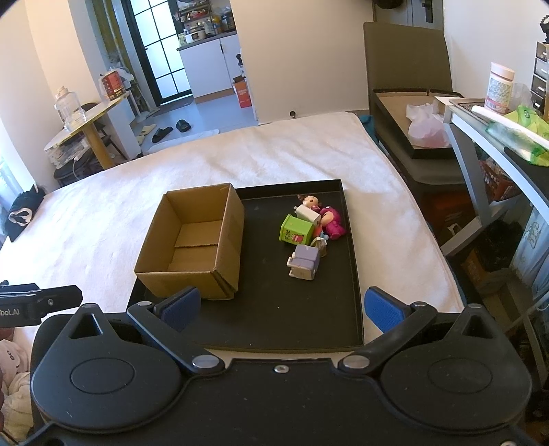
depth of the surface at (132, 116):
249.5 cm
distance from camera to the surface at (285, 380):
5.0 cm
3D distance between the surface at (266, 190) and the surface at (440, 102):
38.1 cm
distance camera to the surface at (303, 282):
39.2 cm
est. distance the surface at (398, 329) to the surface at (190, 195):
45.0 cm
